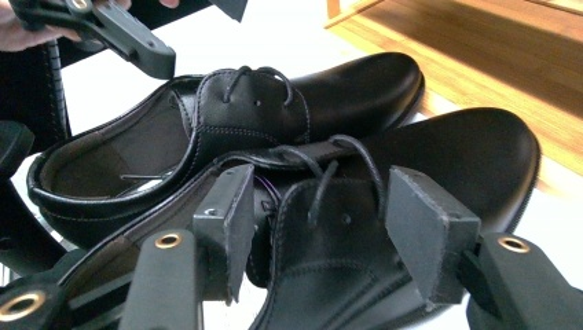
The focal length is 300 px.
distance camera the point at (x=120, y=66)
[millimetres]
424 mm
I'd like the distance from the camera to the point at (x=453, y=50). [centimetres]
30.4 cm
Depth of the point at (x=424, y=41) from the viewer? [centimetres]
32.1 cm
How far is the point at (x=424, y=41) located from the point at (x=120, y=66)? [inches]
15.8 in
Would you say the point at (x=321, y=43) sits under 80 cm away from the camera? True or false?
true
